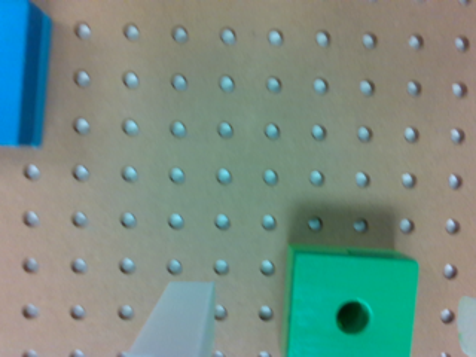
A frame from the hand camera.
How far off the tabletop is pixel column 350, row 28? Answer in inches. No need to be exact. 0
